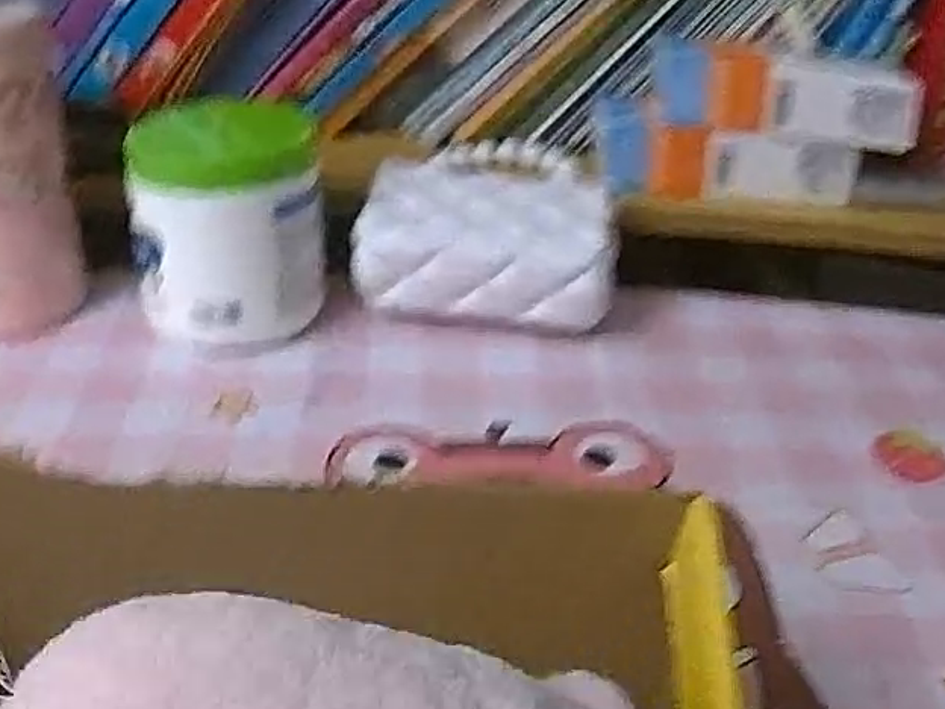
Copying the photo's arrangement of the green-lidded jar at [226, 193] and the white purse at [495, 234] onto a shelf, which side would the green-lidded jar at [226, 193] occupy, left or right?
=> left
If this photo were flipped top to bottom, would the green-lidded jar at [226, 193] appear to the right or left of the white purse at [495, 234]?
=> left
